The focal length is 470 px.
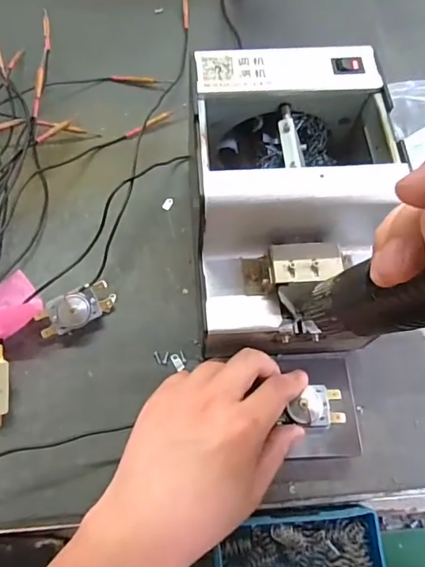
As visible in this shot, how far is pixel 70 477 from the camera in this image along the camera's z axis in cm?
35.8

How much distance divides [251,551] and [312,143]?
0.986 feet

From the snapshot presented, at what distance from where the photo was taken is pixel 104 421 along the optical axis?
36.1 cm

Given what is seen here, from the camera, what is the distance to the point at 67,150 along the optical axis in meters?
0.443

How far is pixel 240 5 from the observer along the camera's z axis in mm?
515

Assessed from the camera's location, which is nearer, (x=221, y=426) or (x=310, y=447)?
(x=221, y=426)

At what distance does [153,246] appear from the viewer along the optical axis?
0.415 m

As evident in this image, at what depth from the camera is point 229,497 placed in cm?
27.4

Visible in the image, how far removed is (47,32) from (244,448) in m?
0.410

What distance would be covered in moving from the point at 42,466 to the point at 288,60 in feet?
1.088

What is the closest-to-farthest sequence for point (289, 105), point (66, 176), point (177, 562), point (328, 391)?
point (177, 562) < point (289, 105) < point (328, 391) < point (66, 176)

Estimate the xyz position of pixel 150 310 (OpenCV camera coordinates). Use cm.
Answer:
(-5.2, 2.2, 39.6)

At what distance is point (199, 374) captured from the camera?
0.316 meters

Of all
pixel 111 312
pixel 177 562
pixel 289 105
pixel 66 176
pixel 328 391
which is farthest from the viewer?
pixel 66 176

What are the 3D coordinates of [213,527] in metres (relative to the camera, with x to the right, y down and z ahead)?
(0.000, 0.130, 0.272)

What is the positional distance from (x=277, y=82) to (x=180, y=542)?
10.83 inches

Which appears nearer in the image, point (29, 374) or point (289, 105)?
point (289, 105)

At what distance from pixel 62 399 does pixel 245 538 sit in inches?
6.53

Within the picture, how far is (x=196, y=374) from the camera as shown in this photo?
316 millimetres

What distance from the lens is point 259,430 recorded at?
11.19 inches

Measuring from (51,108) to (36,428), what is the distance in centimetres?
30.2

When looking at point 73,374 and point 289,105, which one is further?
point 73,374

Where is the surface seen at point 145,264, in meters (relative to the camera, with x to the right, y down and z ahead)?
(-0.059, -0.018, 0.411)
